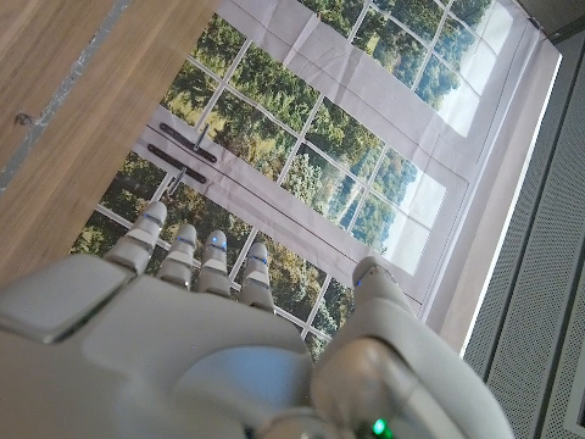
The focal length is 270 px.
Can you tell how far the point at (529, 307) is from the camera, in centimetres? -> Approximately 127.3 centimetres.
Depth comparison between the point at (306, 323) and the point at (574, 359): which is farther? -> Probably the point at (574, 359).
What's the depth of the point at (44, 162) in this frame, in centimetres? -> Estimated at 25.5 centimetres.
The point at (227, 106) is how far from the camera, in centimetres? -> Close to 56.1 centimetres.
What's the as-the-crow-flies distance from the point at (529, 307) to the point at (306, 323), in centimetres? -> My estimate is 118.3 centimetres.
Camera distance of the point at (570, 253), in centimetres? -> 125.9 centimetres from the camera.
Need depth of the point at (347, 185) from the camera. I need it in centimetres. -> Roughly 65.3 centimetres.
How far is the point at (570, 253) from the point at (574, 359), in centimetres? -> I'd say 39.2 centimetres.
